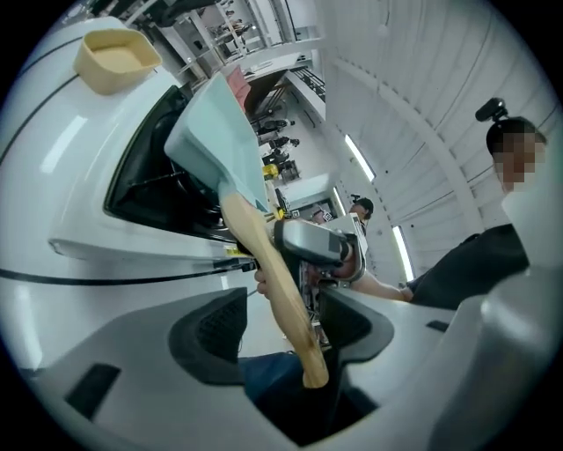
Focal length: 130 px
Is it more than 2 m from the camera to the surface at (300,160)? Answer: Yes
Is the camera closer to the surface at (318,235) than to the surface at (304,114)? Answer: Yes
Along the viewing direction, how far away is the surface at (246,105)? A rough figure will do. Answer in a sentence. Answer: I'd estimate 3.8 m.
